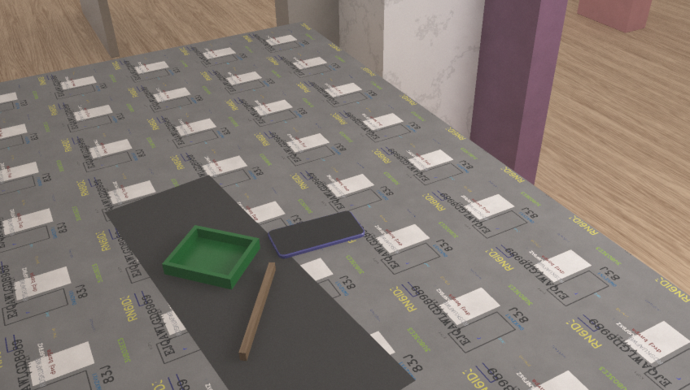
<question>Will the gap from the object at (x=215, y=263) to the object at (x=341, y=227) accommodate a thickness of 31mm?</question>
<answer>no</answer>
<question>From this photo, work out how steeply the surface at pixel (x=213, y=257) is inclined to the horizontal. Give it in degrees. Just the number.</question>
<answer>0</answer>
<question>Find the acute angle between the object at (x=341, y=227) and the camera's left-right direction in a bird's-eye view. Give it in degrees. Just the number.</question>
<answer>23</answer>
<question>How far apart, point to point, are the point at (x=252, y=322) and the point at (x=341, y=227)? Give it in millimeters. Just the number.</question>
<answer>266</answer>
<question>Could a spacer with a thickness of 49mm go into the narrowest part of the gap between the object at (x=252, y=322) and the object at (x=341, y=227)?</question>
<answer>no</answer>
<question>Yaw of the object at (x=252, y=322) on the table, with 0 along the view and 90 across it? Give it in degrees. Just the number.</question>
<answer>8</answer>
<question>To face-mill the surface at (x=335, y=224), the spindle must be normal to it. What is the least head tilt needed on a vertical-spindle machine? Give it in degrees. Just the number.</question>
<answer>0</answer>
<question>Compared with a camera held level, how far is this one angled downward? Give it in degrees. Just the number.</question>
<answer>35</answer>
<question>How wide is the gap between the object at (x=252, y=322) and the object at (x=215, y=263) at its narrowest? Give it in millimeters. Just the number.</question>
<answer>38</answer>
